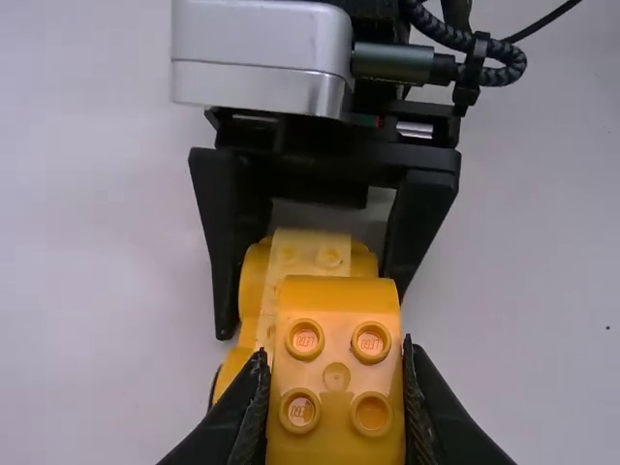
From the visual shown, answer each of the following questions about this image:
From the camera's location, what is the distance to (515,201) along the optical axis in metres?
0.215

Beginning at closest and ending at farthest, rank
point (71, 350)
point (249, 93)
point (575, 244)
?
1. point (249, 93)
2. point (71, 350)
3. point (575, 244)

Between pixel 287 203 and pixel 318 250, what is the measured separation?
2.75 inches

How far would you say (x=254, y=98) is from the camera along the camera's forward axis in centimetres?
8.6

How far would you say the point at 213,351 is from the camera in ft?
0.545

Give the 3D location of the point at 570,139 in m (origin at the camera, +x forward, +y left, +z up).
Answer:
(0.245, -0.164, 0.063)

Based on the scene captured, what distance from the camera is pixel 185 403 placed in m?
0.154

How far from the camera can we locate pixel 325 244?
5.89 inches

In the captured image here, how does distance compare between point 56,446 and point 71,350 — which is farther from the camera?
point 71,350

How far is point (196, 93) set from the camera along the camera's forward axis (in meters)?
0.088

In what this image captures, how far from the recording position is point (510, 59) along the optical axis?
3.88 inches

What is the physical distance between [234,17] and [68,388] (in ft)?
0.523

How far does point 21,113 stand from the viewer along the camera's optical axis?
0.842 feet

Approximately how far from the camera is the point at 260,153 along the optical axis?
0.148 metres

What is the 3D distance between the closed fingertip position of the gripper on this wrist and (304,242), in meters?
0.065

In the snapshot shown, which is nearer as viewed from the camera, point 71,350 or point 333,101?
point 333,101

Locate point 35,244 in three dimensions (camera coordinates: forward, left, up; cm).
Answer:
(19.7, 14.9, -0.4)

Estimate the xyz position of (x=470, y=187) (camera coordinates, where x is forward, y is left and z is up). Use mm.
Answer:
(221, -89, 29)

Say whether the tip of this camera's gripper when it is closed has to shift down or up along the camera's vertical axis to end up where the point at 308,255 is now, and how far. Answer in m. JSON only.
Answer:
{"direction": "up", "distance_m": 0.027}

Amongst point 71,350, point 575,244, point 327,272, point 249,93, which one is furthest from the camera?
point 575,244

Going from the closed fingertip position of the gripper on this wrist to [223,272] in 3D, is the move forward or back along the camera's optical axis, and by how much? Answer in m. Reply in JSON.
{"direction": "forward", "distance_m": 0.060}

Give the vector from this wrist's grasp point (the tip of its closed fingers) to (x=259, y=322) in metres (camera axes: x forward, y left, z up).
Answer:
(0.040, 0.022, 0.004)

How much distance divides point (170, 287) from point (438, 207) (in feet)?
0.425

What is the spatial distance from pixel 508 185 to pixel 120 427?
0.754 feet

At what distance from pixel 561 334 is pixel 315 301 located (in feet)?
0.450

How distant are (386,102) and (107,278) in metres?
0.155
